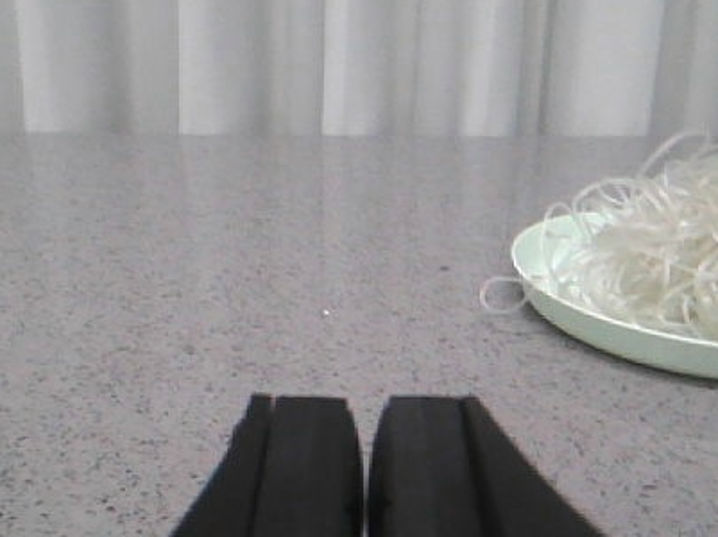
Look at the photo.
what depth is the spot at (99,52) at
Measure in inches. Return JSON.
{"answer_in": 30.4}
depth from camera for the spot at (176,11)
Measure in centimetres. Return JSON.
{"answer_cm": 75.8}
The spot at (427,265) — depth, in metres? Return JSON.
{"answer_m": 0.482}
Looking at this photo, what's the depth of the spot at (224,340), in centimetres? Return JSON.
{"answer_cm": 38.8}
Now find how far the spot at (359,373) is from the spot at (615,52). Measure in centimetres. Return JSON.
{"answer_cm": 54.3}
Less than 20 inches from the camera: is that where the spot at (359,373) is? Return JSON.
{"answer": true}
